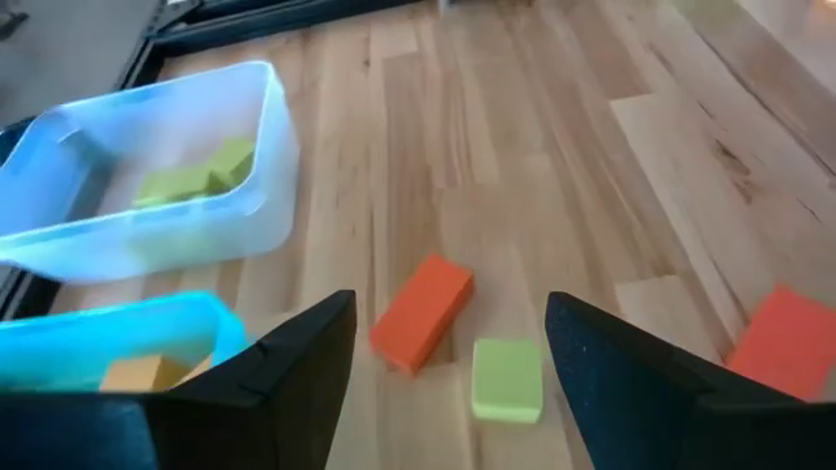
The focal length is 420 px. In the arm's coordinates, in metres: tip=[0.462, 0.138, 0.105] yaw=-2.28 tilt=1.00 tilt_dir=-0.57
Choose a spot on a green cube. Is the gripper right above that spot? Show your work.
Green cube: pixel (506, 393)
Where the gripper would land: (489, 405)
Gap right in the picture ≈ 0.007 m
Gap up in the picture ≈ 0.005 m
Picture right, in the arm's axes = (cos(yaw), sin(yaw)) = (cos(-2.28), sin(-2.28)) = (-0.651, -0.759)
Picture up, in the arm's axes = (-sin(yaw), cos(yaw)) = (0.759, -0.651)
Move = gap right × picture right + gap up × picture up = 0.007 × (-0.651, -0.759) + 0.005 × (0.759, -0.651) = (-0.001, -0.009) m
Goal = tip + move = (0.462, 0.138) + (-0.001, -0.009) = (0.461, 0.129) m
Length of the move = √((-0.001)² + (-0.009)²) = 0.009 m
Lined up (within 0.02 m)? 0.009 < 0.02, so yes
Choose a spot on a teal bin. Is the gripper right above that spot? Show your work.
Teal bin: pixel (59, 347)
Where the gripper would land: (489, 405)
Gap right in the picture ≈ -0.221 m
Gap up in the picture ≈ 0.035 m
Picture right, in the arm's axes = (cos(yaw), sin(yaw)) = (cos(-2.28), sin(-2.28)) = (-0.651, -0.759)
Picture up, in the arm's axes = (-sin(yaw), cos(yaw)) = (0.759, -0.651)
Move = gap right × picture right + gap up × picture up = -0.221 × (-0.651, -0.759) + 0.035 × (0.759, -0.651) = (0.170, 0.145) m
Goal = tip + move = (0.462, 0.138) + (0.170, 0.145) = (0.632, 0.283) m
Length of the move = √(0.170² + 0.145²) = 0.223 m
Lined up (within 0.02 m)? 0.223 ≥ 0.02, so no
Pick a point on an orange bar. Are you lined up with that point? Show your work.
Orange bar: pixel (434, 295)
Where the gripper would land: (489, 405)
Gap right in the picture ≈ -0.025 m
Gap up in the picture ≈ 0.061 m
Picture right, in the arm's axes = (cos(yaw), sin(yaw)) = (cos(-2.28), sin(-2.28)) = (-0.651, -0.759)
Picture up, in the arm's axes = (-sin(yaw), cos(yaw)) = (0.759, -0.651)
Move = gap right × picture right + gap up × picture up = -0.025 × (-0.651, -0.759) + 0.061 × (0.759, -0.651) = (0.063, -0.021) m
Goal = tip + move = (0.462, 0.138) + (0.063, -0.021) = (0.525, 0.117) m
Length of the move = √(0.063² + (-0.021)²) = 0.066 m
Lined up (within 0.02 m)? 0.066 ≥ 0.02, so no
